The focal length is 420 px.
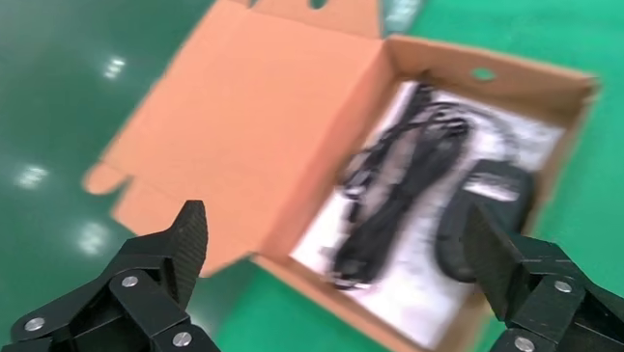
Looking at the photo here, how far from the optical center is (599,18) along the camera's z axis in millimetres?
348

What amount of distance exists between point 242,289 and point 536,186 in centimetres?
26.0

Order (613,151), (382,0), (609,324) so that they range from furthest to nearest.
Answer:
(382,0) → (613,151) → (609,324)

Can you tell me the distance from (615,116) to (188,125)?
379mm

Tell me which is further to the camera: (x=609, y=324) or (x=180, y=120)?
(x=180, y=120)

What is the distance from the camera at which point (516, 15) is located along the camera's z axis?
380 mm

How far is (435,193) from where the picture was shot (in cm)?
34.2

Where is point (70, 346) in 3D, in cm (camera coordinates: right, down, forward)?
(-5.4, 3.9, 9.3)

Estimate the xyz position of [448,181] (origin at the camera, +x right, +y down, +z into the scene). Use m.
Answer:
(0.111, 0.005, 0.341)

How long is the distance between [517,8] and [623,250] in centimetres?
22.9

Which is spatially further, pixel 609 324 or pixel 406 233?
pixel 406 233

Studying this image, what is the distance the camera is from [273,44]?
17.61 inches

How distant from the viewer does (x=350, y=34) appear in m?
0.41

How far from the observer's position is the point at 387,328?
12.51 inches

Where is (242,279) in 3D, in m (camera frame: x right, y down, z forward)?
(-0.064, 0.096, 0.387)

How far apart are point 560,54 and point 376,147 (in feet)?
0.56

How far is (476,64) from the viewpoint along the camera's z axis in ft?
1.12

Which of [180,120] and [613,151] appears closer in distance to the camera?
[613,151]

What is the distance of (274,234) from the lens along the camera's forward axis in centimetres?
35.3

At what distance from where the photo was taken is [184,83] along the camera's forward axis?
47.5 centimetres

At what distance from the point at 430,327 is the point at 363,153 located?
0.16 metres

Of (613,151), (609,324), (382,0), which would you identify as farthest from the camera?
(382,0)
